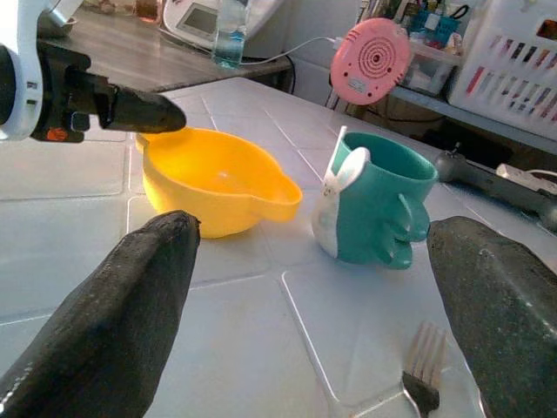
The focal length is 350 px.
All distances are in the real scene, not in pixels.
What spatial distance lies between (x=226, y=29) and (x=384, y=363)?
2.465 feet

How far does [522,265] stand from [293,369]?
0.163 meters

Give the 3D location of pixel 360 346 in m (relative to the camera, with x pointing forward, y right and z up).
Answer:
(0.230, 0.054, -0.095)

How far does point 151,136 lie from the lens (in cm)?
27.4

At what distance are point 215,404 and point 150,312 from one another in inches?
5.24

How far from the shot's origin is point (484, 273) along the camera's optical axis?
7.4cm

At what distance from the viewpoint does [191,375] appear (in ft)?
0.601

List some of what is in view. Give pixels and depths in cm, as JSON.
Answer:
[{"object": "bowl", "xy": [213, 178], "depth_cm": 32.3}]

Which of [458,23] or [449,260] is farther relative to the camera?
[458,23]

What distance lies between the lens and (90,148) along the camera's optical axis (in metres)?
0.350

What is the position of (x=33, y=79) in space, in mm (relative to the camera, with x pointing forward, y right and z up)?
(189, -132, 65)

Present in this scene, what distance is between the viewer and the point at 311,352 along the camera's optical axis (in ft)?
0.708

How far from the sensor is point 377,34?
62.9 cm

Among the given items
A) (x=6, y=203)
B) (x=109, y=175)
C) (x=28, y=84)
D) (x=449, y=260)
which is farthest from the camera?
(x=109, y=175)

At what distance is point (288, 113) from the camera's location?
642mm

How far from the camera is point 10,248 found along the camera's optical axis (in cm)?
22.0

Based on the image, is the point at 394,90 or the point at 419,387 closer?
the point at 419,387

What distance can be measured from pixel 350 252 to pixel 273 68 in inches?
30.76
